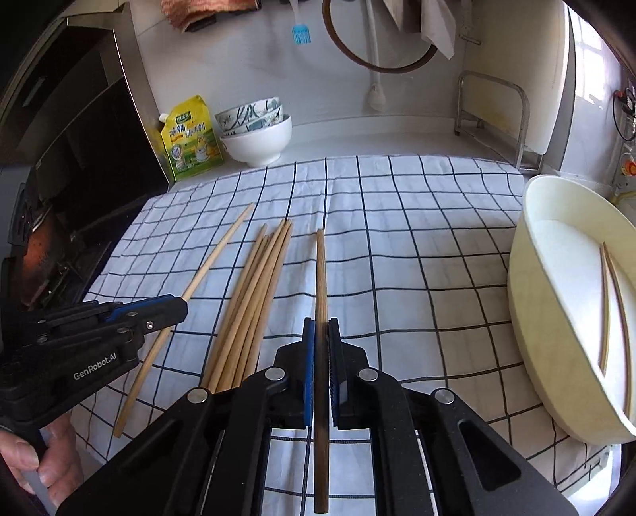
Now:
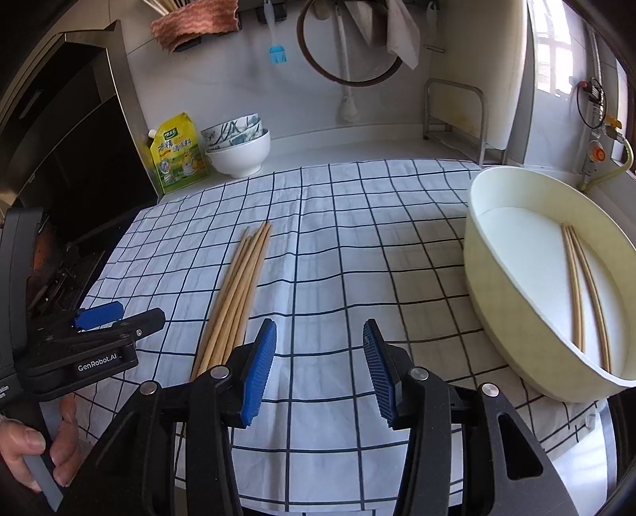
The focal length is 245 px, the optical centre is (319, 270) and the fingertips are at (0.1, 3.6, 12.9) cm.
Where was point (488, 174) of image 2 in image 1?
[538, 182]
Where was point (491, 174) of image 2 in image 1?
[541, 183]
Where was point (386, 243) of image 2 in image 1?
[424, 254]
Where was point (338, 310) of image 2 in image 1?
[368, 336]
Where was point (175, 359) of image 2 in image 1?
[179, 378]
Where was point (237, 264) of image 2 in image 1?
[251, 269]
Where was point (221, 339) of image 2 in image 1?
[231, 359]
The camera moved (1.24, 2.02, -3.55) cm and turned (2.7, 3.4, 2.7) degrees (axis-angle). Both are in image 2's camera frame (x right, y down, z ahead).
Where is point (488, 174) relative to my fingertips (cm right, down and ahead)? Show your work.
Same point in image 1: (538, 182)
Lens distortion: too large to triangulate
Depth by eye ≈ 20.9 cm
Right of the camera ≈ 18.9 cm
Down from the camera ≈ -10.8 cm
Offset = (right, down, depth) - fingertips = (18.9, -10.8, 20.9) - (0.1, 3.6, 12.9) = (18.8, -14.4, 8.0) cm
Between the fingers? no
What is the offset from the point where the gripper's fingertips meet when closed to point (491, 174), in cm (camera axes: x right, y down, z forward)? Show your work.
Same point in image 1: (541, 183)
Lens distortion: too large to triangulate
Depth by eye ≈ 21.1 cm
Right of the camera ≈ 19.6 cm
Down from the camera ≈ -11.0 cm
Offset = (right, down, depth) - fingertips = (19.6, -11.0, 21.1) - (0.1, 3.6, 12.9) = (19.5, -14.6, 8.2) cm
Between the fingers? no
